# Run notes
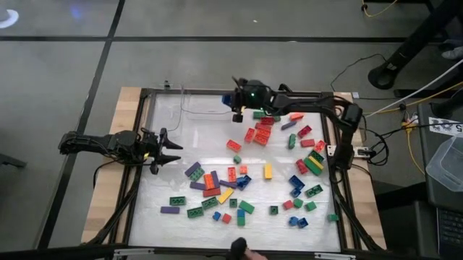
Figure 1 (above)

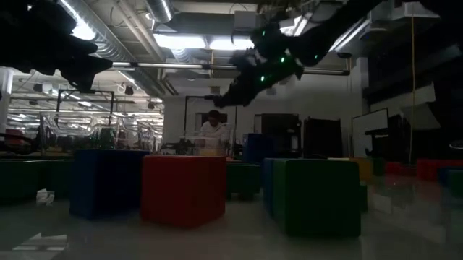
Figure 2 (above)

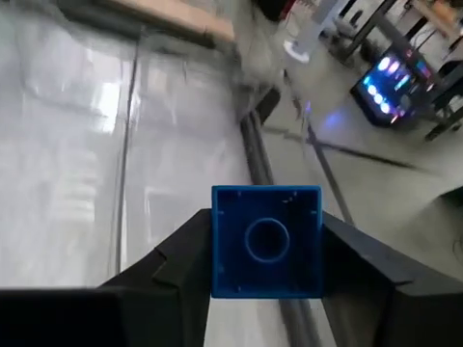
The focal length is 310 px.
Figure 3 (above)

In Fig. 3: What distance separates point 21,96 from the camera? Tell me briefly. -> The camera is 29cm from point 21,96.
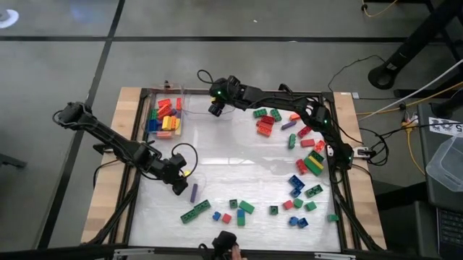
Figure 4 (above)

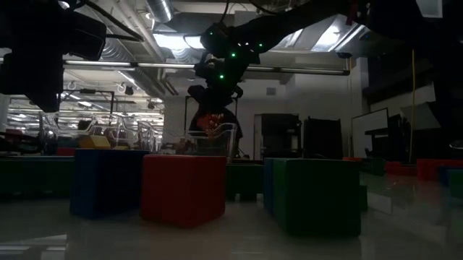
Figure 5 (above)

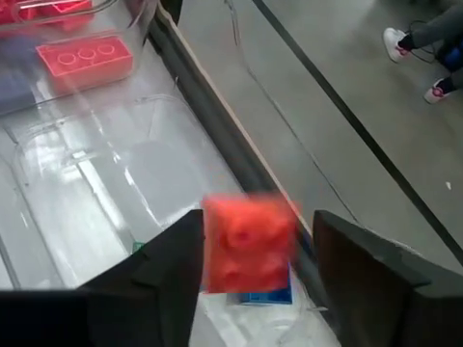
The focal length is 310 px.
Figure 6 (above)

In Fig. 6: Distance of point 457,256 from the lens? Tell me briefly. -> 156cm.
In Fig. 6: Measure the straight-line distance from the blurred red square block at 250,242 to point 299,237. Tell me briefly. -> Somewhere around 17cm.
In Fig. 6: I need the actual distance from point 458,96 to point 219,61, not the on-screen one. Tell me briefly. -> roughly 177cm
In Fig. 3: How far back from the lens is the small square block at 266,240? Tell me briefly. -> Maybe 9cm.
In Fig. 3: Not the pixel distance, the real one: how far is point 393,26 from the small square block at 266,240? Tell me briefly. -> Best guess: 372cm.
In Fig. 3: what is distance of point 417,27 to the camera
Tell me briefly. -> Point 417,27 sits about 349cm away.
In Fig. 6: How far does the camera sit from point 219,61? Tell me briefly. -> It's 160cm away.
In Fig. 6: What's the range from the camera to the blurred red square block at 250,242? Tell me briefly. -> The blurred red square block at 250,242 sits about 9cm away.
